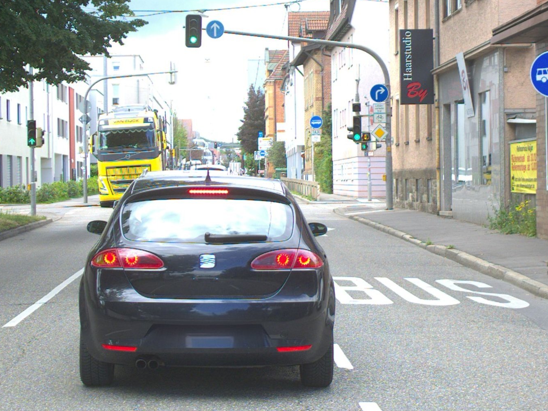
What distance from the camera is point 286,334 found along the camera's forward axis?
8.99 m

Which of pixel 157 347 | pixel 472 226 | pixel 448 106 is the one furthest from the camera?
pixel 448 106

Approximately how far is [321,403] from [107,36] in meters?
26.1

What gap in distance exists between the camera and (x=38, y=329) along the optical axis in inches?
532

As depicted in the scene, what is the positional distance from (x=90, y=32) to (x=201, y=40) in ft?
35.3

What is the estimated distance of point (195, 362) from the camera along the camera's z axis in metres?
8.81

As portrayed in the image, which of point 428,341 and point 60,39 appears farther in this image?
point 60,39

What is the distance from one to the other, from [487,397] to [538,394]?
39 cm

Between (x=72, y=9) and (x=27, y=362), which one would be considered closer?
(x=27, y=362)

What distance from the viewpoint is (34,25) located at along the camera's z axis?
105 feet

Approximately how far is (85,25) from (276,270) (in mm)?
25799

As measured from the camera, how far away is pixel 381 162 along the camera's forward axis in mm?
60221

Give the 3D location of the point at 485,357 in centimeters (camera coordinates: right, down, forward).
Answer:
(175, 125, 1161)

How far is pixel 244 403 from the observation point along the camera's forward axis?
29.9 feet

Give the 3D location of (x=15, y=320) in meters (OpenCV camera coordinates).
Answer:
(-2.67, 1.19, 14.40)

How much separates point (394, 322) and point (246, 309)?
545 centimetres

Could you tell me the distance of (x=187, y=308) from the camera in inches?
348

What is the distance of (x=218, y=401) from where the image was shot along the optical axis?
924 centimetres

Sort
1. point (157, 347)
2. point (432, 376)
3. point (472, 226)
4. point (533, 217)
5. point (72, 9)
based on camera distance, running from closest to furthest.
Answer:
point (157, 347) → point (432, 376) → point (533, 217) → point (472, 226) → point (72, 9)

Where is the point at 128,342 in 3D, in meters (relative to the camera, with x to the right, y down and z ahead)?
(-0.93, 0.87, 8.91)

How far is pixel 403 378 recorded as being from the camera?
10.2m

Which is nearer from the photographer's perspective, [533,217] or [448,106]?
[533,217]

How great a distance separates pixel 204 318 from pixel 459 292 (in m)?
9.49
